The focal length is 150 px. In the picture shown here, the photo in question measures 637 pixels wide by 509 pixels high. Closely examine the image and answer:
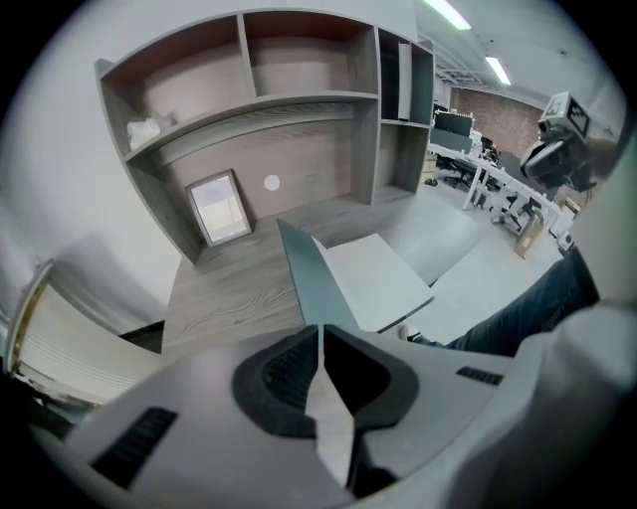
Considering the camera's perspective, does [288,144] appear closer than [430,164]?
Yes

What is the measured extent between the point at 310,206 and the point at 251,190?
0.692ft

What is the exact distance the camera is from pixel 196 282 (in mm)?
329

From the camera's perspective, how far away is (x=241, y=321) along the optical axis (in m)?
0.257

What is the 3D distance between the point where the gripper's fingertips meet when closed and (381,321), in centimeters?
16.9

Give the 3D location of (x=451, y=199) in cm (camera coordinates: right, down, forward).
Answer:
(219.9, -90.3, 195.4)

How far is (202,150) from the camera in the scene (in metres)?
0.295

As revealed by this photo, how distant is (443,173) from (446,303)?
3.769 m

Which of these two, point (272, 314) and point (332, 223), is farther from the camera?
point (332, 223)

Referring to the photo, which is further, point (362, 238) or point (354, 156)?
point (354, 156)

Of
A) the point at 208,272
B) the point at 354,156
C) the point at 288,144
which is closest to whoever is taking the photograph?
the point at 208,272

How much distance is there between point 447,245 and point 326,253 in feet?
1.121

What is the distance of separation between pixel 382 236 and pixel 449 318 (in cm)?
101.8

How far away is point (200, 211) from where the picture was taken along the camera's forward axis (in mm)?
367

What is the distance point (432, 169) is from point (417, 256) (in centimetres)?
325.4

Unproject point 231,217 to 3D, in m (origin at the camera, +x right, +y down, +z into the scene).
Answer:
(-0.270, -0.109, 0.408)

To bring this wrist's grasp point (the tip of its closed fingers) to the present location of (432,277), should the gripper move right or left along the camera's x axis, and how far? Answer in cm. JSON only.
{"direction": "right", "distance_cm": 24.1}

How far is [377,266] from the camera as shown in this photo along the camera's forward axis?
1.027 ft

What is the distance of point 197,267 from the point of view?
14.42 inches

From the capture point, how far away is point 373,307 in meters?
0.251

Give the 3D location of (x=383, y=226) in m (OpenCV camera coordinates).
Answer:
(0.188, -0.080, 0.419)

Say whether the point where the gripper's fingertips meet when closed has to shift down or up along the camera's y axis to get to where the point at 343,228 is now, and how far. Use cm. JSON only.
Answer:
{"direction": "up", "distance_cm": 12.6}

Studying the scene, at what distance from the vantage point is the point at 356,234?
40.4 cm

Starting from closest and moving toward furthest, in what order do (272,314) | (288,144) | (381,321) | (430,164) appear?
(381,321) < (272,314) < (288,144) < (430,164)

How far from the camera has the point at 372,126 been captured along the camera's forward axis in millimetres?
337

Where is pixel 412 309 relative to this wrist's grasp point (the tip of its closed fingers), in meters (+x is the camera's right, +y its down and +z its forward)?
(0.159, 0.050, 0.127)

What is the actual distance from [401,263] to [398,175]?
1.658 ft
